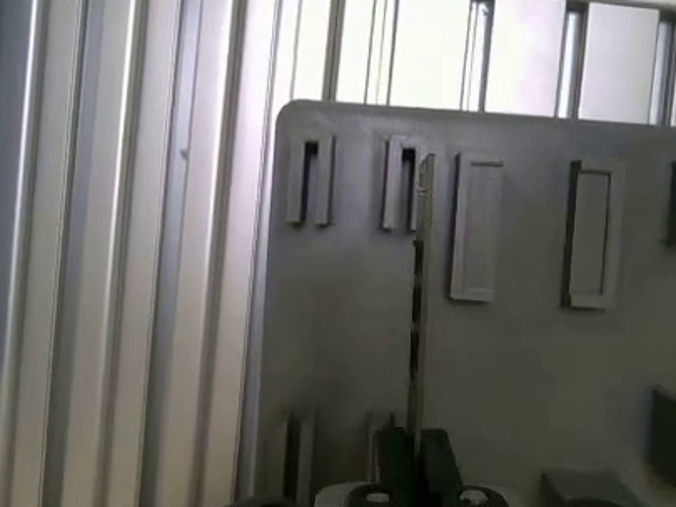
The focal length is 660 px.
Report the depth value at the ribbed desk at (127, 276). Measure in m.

The ribbed desk at (127, 276) sits about 0.271 metres away.

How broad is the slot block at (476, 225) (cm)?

Something like 1.8 centimetres.

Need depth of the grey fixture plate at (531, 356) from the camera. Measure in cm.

Its depth is about 26.7 centimetres.

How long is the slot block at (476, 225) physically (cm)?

Roughly 5.8 centimetres at its longest.

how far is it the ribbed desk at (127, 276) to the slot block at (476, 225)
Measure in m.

Best guess: 0.144 metres.

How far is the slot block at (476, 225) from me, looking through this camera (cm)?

About 25.8 centimetres.

